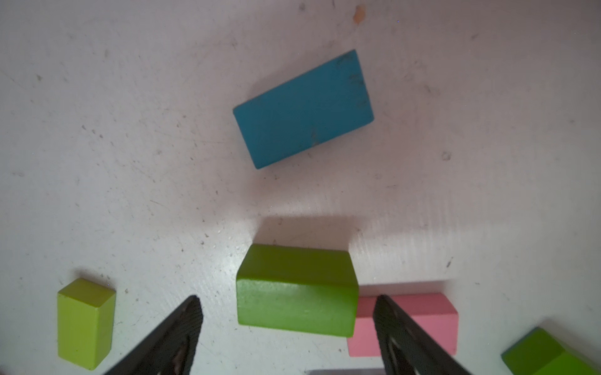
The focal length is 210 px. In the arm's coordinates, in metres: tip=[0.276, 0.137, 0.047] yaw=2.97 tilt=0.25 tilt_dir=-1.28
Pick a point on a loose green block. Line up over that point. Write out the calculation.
Loose green block: at (296, 292)
Where the gripper would land: (295, 287)
Offset right in the picture ≈ 0.000 m
Offset up in the picture ≈ -0.002 m
Picture right, in the arm's axes = (cos(yaw), sin(yaw)) = (cos(2.97), sin(2.97)) = (-0.985, 0.171)
Picture up, in the arm's axes = (-sin(yaw), cos(yaw)) = (-0.171, -0.985)
Move = offset right * picture right + offset up * picture up = 0.000 * (-0.985, 0.171) + (-0.002) * (-0.171, -0.985) = (0.000, 0.002) m
Target = tip + move = (0.276, 0.137) + (0.000, 0.002) = (0.276, 0.139) m
Length of the move = sqrt(0.000^2 + 0.002^2) = 0.002 m
Already lined up (within 0.02 m)? 0.002 < 0.02, so yes
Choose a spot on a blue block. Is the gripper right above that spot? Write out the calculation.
Blue block: at (304, 109)
Where the gripper would land: (295, 287)
Offset right in the picture ≈ 0.002 m
Offset up in the picture ≈ 0.082 m
Picture right, in the arm's axes = (cos(yaw), sin(yaw)) = (cos(2.97), sin(2.97)) = (-0.985, 0.171)
Picture up, in the arm's axes = (-sin(yaw), cos(yaw)) = (-0.171, -0.985)
Move = offset right * picture right + offset up * picture up = 0.002 * (-0.985, 0.171) + 0.082 * (-0.171, -0.985) = (-0.016, -0.080) m
Target = tip + move = (0.276, 0.137) + (-0.016, -0.080) = (0.260, 0.057) m
Length of the move = sqrt((-0.016)^2 + (-0.080)^2) = 0.082 m
Lined up (within 0.02 m)? 0.082 >= 0.02, so no
